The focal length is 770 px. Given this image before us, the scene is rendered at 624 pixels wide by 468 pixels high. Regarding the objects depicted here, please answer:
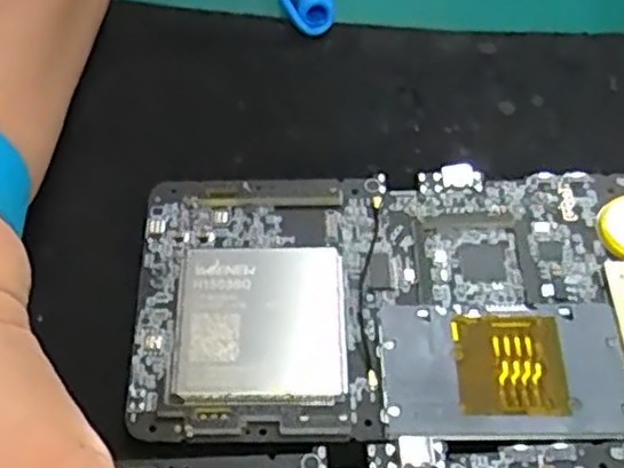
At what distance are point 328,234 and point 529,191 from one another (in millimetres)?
57

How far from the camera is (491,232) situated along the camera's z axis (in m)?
0.209

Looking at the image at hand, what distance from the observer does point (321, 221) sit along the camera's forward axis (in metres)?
0.213

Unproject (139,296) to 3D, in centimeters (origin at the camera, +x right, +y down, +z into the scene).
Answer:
(-4.6, 1.7, 20.2)

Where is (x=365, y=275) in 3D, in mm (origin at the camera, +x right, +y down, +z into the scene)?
(14, 11, 204)

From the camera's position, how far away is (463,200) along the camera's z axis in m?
0.215

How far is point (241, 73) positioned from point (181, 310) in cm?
8.5

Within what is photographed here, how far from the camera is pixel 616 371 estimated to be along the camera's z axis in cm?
18.7

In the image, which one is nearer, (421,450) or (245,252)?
(421,450)

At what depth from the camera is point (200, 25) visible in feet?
0.836

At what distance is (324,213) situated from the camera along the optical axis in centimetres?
21.3

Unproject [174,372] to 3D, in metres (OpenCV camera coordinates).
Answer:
(-0.034, 0.034, 0.190)

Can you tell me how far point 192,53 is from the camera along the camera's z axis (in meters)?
0.247

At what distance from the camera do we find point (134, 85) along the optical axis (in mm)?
236

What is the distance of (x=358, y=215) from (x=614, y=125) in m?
0.083

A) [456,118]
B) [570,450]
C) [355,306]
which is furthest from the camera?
[456,118]

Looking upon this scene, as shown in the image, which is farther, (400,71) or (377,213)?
(400,71)

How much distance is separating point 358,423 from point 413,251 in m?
0.049

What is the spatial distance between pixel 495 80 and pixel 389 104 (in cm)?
3.4

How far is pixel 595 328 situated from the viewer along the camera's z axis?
0.627ft

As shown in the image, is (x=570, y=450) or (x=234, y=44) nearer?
(x=570, y=450)

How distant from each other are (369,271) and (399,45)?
91 millimetres

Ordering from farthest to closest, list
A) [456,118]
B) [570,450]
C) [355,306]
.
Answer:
[456,118]
[355,306]
[570,450]
